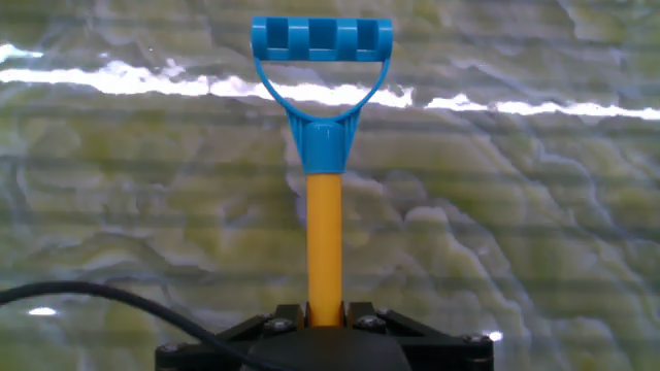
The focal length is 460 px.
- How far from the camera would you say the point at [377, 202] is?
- Around 34.2 cm.
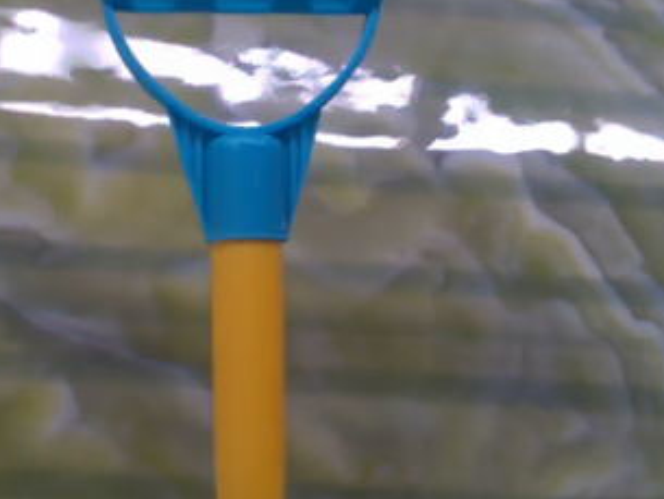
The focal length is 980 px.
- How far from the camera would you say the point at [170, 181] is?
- Around 35.8 cm.
